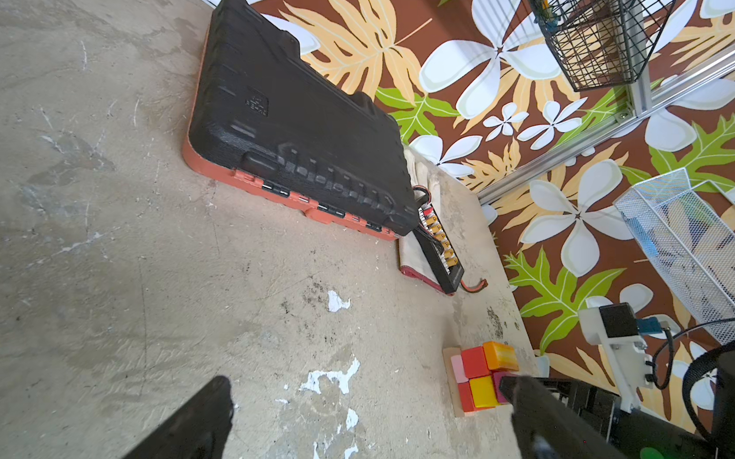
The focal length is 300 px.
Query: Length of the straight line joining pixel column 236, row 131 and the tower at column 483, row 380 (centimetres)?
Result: Around 35.7cm.
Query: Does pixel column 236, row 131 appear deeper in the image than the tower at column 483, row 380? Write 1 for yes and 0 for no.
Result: 0
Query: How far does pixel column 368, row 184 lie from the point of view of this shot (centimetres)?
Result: 32.5cm, roughly.
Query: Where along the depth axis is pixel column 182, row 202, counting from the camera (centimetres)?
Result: Somewhere near 23.7cm.
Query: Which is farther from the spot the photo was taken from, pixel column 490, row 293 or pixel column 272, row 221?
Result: Looks like pixel column 490, row 293.
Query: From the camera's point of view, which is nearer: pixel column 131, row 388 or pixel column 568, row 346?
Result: It looks like pixel column 131, row 388 is nearer.
